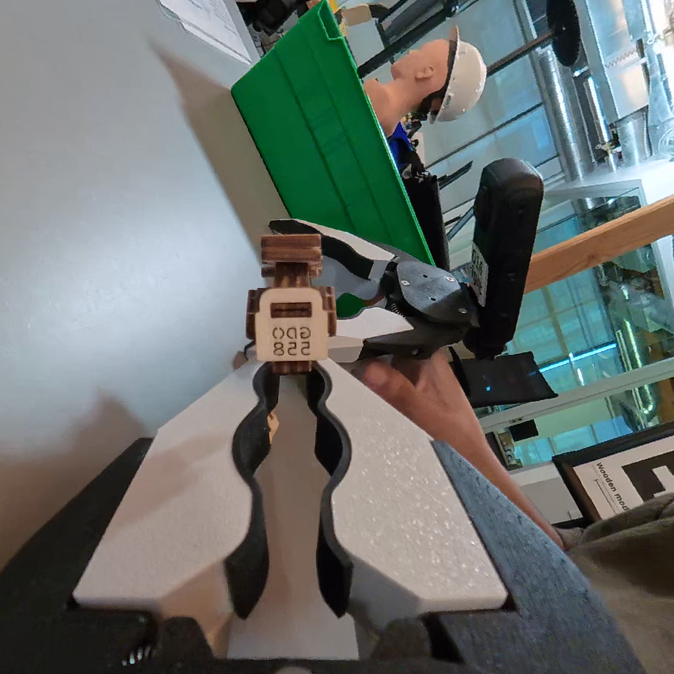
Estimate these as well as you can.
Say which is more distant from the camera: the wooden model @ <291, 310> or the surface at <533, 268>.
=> surface at <533, 268>
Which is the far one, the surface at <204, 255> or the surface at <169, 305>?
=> surface at <204, 255>
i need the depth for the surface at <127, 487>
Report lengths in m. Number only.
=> 0.076
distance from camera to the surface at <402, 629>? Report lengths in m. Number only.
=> 0.056
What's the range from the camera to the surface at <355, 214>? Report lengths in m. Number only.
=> 0.419
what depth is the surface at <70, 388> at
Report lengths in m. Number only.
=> 0.122
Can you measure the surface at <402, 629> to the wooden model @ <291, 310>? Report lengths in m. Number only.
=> 0.070
